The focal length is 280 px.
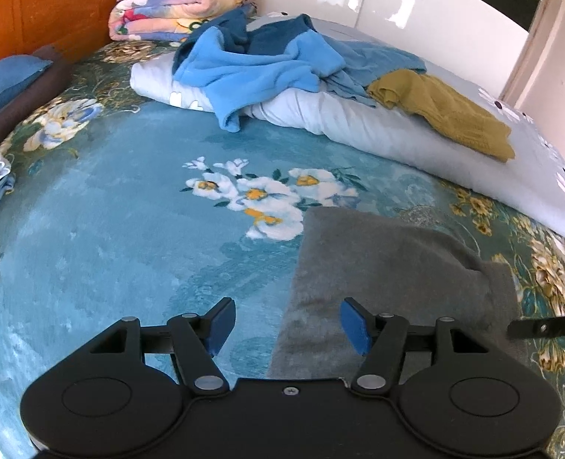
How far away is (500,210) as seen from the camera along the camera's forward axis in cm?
41.8

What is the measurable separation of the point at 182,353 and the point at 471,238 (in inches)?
17.01

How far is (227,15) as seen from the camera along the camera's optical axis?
53.0 centimetres

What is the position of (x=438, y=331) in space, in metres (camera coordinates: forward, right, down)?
(0.076, 0.051, 0.034)

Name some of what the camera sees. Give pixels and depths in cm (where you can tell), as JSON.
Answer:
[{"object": "teal floral bedspread", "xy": [121, 217], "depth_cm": 30.1}, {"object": "grey garment", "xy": [381, 279]}, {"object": "mustard-yellow garment", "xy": [447, 110], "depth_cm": 48.9}, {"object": "orange headboard", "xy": [46, 16]}, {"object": "folded flowered quilt", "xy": [165, 13], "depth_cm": 66.6}, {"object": "pale blue rolled duvet", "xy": [362, 124], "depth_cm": 42.4}]

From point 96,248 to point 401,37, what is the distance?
176.8 centimetres

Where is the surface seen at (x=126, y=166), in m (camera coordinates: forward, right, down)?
(0.357, -0.232, -0.094)

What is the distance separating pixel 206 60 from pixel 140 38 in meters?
0.69

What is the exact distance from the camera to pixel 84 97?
1.590ft

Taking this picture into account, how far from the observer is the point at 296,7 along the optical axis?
1246 millimetres

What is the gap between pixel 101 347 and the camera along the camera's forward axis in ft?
0.22

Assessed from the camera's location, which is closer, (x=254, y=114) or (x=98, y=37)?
(x=254, y=114)

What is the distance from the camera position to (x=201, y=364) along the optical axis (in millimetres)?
65

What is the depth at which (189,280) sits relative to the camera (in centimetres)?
26.6

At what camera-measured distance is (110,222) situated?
294mm

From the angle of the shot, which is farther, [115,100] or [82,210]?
[115,100]

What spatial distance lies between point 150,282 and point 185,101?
341 millimetres

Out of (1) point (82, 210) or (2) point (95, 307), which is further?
(1) point (82, 210)
